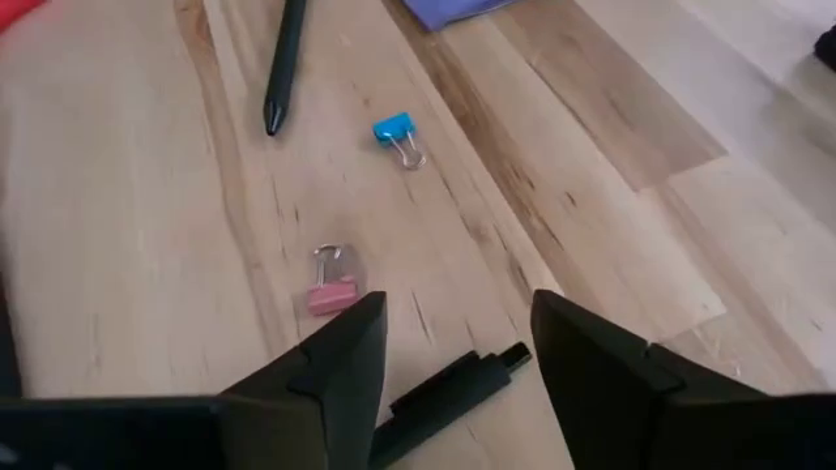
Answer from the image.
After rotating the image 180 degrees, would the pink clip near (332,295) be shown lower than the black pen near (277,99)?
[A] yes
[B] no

[B]

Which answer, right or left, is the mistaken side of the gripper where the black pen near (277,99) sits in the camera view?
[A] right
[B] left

[A]

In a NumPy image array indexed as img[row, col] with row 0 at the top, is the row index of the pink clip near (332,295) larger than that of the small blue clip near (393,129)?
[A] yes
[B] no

[A]

